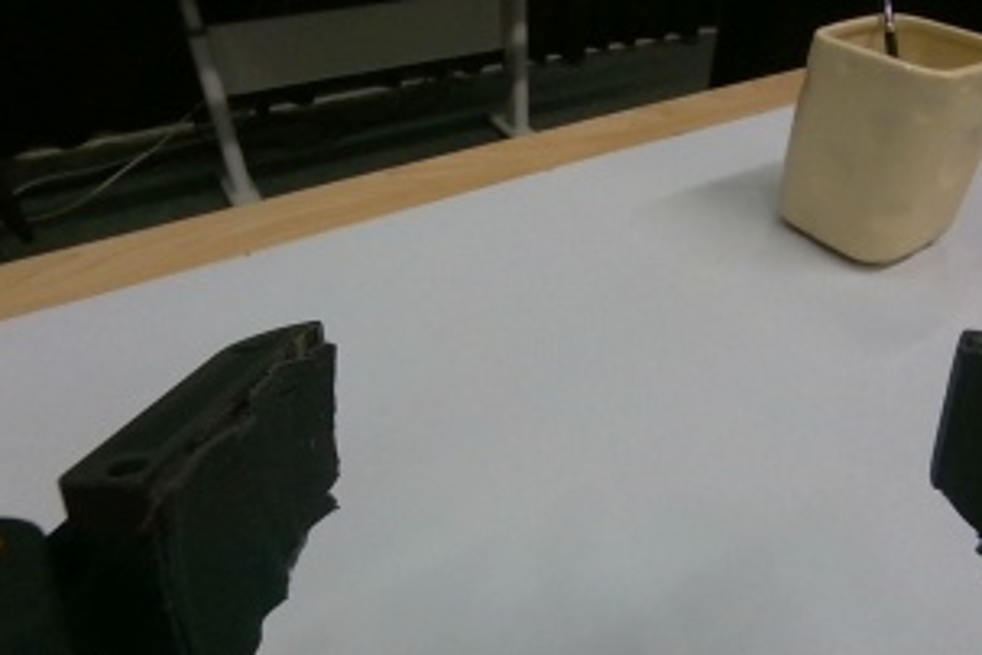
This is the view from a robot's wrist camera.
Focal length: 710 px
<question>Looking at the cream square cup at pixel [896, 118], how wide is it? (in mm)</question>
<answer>approximately 98 millimeters</answer>
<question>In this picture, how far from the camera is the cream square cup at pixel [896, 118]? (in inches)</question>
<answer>approximately 13.4 inches</answer>
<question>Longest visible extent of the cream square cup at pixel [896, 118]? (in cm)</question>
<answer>approximately 14.0 centimeters</answer>
